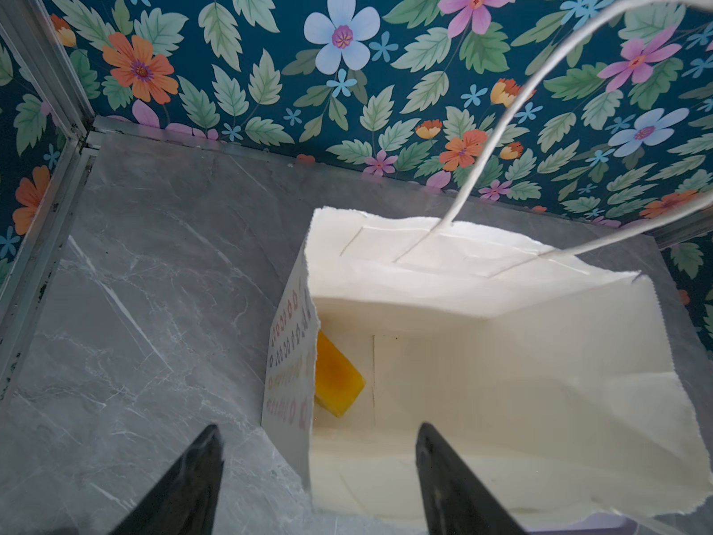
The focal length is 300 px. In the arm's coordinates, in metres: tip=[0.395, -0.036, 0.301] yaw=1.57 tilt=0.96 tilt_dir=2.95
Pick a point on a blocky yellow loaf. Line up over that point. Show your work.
Blocky yellow loaf: pixel (335, 376)
Going straight down, the gripper lands at: (255, 436)
Error right in the image ≈ 0.070 m
Error up in the image ≈ 0.051 m
Image right, in the arm's axes = (cos(yaw), sin(yaw)) = (cos(1.57), sin(1.57)) = (0.001, 1.000)
Image up, in the arm's axes = (-sin(yaw), cos(yaw)) = (-1.000, 0.001)
Move = error right × image right + error up × image up = 0.070 × (0.001, 1.000) + 0.051 × (-1.000, 0.001) = (-0.051, 0.070) m
Goal = tip + move = (0.395, -0.036) + (-0.051, 0.070) = (0.344, 0.034) m
Length of the move = √((-0.051)² + 0.070²) = 0.087 m
Lined up already (within 0.02 m)? 0.087 ≥ 0.02, so no
